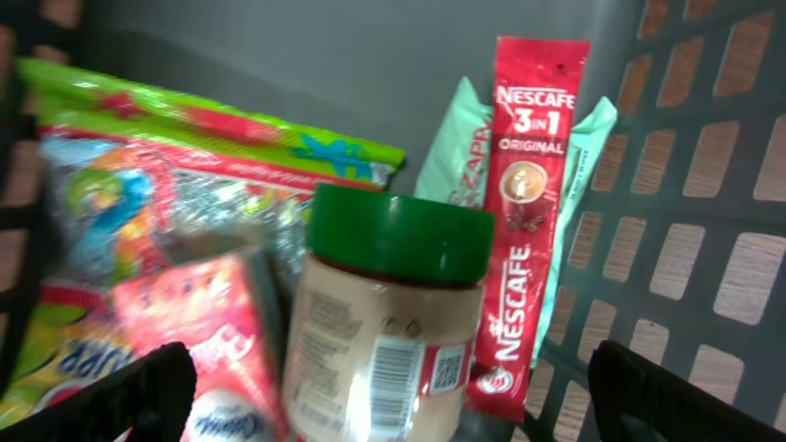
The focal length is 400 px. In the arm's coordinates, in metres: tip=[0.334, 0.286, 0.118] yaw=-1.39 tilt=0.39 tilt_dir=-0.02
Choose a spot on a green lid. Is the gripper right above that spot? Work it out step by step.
Green lid: at (399, 237)
Going straight down, the gripper lands at: (384, 329)
Gap right in the picture ≈ 0.004 m
Gap up in the picture ≈ 0.027 m
Picture right, in the arm's axes = (cos(yaw), sin(yaw)) = (cos(-1.39), sin(-1.39)) = (0.180, -0.984)
Picture up, in the arm's axes = (-sin(yaw), cos(yaw)) = (0.984, 0.180)
Move = gap right × picture right + gap up × picture up = 0.004 × (0.180, -0.984) + 0.027 × (0.984, 0.180) = (0.027, 0.001) m
Goal = tip + move = (0.334, 0.286) + (0.027, 0.001) = (0.361, 0.287) m
Length of the move = √(0.027² + 0.001²) = 0.027 m
Lined up (within 0.02 m)? 0.027 ≥ 0.02, so no
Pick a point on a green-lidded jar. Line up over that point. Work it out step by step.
Green-lidded jar: at (388, 296)
Going straight down, the gripper lands at: (384, 329)
Gap right in the picture ≈ 0.001 m
Gap up in the picture ≈ 0.010 m
Picture right, in the arm's axes = (cos(yaw), sin(yaw)) = (cos(-1.39), sin(-1.39)) = (0.180, -0.984)
Picture up, in the arm's axes = (-sin(yaw), cos(yaw)) = (0.984, 0.180)
Move = gap right × picture right + gap up × picture up = 0.001 × (0.180, -0.984) + 0.010 × (0.984, 0.180) = (0.010, 0.001) m
Goal = tip + move = (0.334, 0.286) + (0.010, 0.001) = (0.344, 0.287) m
Length of the move = √(0.010² + 0.001²) = 0.010 m
Lined up to begin with (within 0.02 m)? 0.010 < 0.02, so yes
